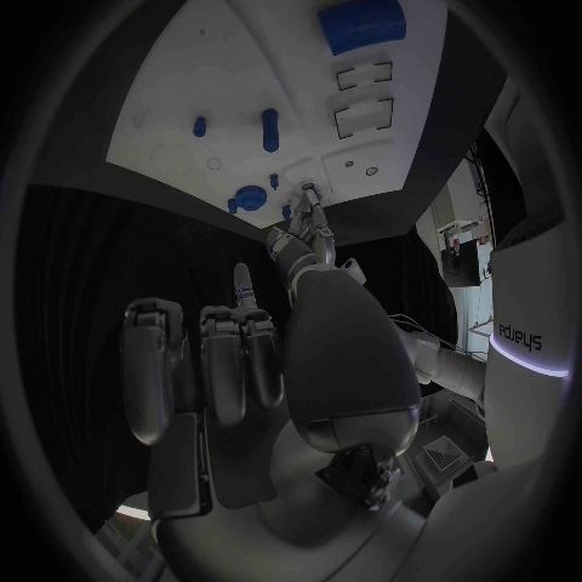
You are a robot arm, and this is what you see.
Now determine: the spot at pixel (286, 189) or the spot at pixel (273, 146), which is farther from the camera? spot at pixel (286, 189)
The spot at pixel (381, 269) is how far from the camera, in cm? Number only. 147.6
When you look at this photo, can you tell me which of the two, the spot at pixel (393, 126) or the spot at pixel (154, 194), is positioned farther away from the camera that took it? spot at pixel (154, 194)
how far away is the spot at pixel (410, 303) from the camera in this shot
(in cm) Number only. 136.8
